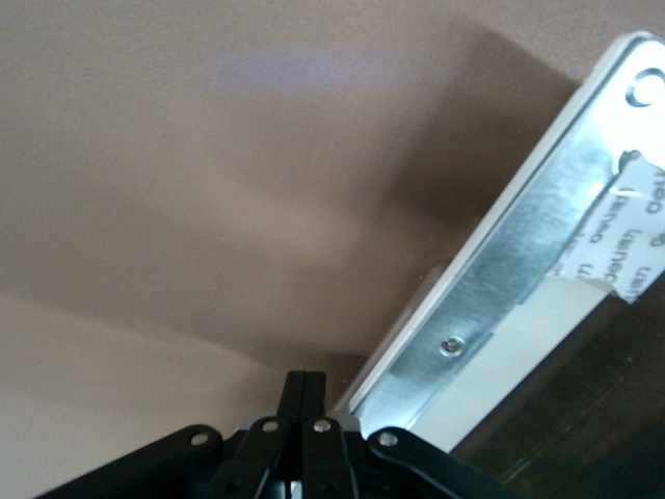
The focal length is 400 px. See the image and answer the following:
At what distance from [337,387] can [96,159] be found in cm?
13.4

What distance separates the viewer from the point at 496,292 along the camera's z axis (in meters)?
0.11

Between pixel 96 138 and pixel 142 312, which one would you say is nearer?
pixel 96 138

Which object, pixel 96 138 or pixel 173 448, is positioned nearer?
pixel 173 448

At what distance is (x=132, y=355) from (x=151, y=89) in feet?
0.38

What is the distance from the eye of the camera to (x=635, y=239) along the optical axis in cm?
9.6

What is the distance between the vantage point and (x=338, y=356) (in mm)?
175

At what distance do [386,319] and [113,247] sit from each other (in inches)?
4.40

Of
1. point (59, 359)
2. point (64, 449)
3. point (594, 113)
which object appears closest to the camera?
point (594, 113)

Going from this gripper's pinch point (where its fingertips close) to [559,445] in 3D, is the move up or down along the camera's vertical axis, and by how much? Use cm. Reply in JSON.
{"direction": "down", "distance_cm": 3.8}

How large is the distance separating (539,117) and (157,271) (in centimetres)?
14.9

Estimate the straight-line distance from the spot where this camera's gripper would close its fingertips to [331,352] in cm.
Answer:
2.2

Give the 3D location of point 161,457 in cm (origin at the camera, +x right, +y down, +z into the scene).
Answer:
(-4.1, 4.9, 9.3)

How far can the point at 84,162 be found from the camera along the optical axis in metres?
0.14

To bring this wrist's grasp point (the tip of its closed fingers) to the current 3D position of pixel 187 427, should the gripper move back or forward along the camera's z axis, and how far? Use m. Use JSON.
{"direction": "back", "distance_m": 0.050}

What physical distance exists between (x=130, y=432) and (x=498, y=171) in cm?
21.4

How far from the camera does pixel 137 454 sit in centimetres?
9.5

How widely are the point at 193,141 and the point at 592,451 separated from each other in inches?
8.64

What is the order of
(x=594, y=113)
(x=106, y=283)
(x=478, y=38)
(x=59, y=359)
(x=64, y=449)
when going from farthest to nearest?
(x=64, y=449)
(x=59, y=359)
(x=106, y=283)
(x=478, y=38)
(x=594, y=113)

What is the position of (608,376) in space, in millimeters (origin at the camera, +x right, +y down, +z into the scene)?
(114, 53, 167)

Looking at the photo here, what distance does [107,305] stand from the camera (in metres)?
0.17

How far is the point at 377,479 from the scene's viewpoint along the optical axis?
3.88 inches

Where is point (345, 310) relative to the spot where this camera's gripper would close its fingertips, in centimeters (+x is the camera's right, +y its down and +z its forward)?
(1.3, -2.9, 0.8)

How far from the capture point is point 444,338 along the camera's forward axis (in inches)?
4.58

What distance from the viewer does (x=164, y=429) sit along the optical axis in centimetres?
20.3

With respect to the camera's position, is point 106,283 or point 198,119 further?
point 106,283

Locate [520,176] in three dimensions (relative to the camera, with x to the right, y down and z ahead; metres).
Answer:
(0.044, -0.018, 0.096)
